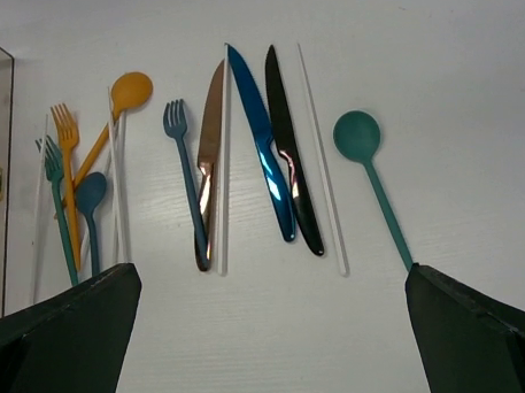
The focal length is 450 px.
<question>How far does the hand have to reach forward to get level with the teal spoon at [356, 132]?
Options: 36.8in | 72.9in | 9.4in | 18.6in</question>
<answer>9.4in</answer>
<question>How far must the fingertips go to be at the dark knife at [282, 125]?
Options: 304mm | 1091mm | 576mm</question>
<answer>304mm</answer>
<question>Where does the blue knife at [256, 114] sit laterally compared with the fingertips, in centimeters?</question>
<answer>left: 1.4cm</answer>
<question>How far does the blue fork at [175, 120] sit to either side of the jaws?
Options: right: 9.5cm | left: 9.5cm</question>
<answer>left: 9.5cm</answer>
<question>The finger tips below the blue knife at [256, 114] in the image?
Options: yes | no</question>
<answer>yes</answer>
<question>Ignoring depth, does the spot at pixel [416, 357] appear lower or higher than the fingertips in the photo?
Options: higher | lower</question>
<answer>lower</answer>
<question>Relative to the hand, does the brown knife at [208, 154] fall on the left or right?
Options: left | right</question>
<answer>left</answer>
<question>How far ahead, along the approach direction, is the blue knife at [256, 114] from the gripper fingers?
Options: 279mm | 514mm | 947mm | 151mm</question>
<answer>279mm</answer>
